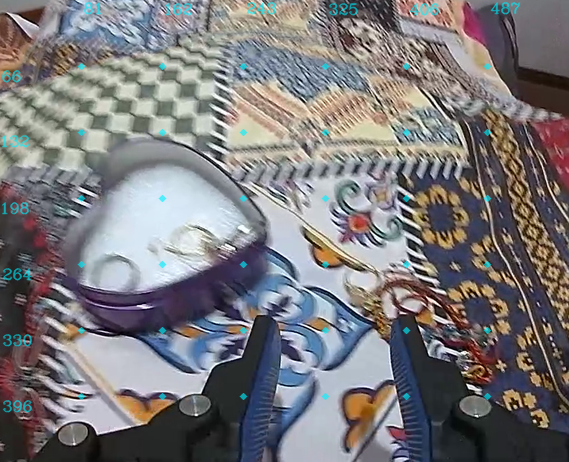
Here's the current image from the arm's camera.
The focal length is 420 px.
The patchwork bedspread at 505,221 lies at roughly two hundred sixty-four millimetres from the camera.
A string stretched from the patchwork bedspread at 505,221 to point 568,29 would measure one thousand nine hundred twenty-two millimetres.
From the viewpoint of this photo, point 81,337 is one hundred seventy-six millimetres away.
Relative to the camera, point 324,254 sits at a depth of two hundred twenty-nine millimetres.
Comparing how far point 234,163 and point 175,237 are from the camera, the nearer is point 175,237.
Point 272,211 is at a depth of two hundred forty-five millimetres.
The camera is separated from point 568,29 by one thousand four hundred fifty-three millimetres.
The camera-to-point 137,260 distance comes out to one hundred eighty-seven millimetres.
